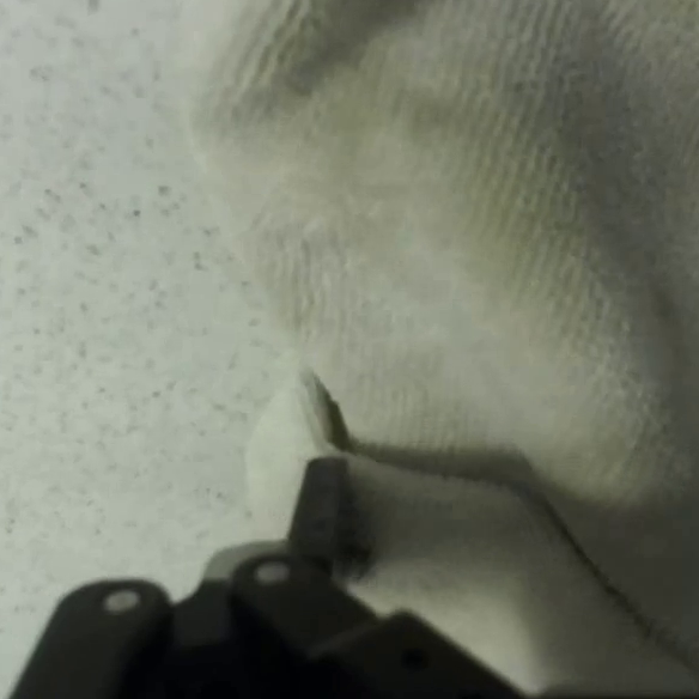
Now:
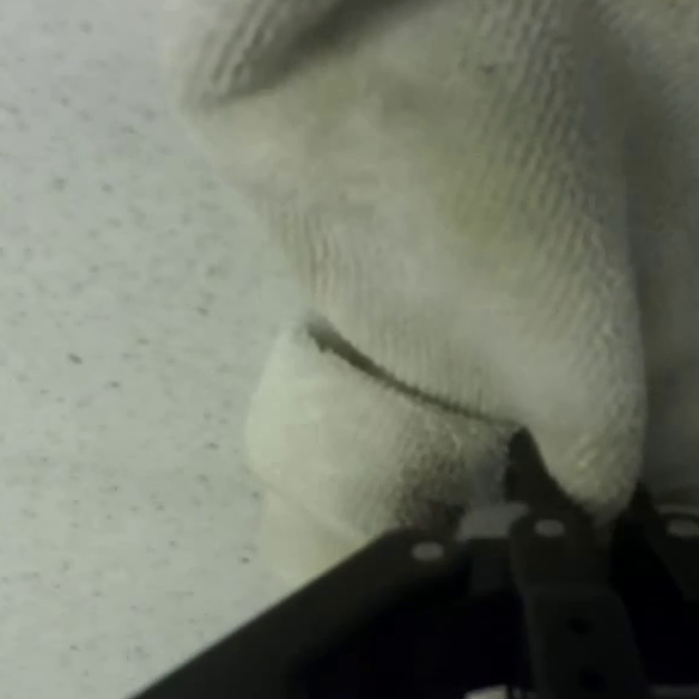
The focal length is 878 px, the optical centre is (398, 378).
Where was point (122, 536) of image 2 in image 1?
hidden
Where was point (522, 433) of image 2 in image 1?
moved
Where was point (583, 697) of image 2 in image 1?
on the gripper
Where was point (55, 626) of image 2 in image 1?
out of view
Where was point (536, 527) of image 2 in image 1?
on the gripper
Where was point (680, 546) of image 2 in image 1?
on the gripper
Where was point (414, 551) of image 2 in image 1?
on the gripper
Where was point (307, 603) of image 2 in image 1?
on the gripper
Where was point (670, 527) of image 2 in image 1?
on the gripper
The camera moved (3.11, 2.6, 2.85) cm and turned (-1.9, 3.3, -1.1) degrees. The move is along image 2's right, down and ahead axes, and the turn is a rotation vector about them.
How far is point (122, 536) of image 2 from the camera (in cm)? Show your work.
In image 1: hidden, so can't triangulate
Depth by eye ~ 22.4 cm
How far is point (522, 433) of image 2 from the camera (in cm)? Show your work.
In image 1: it moved, so can't triangulate
Depth by eye ~ 16.2 cm
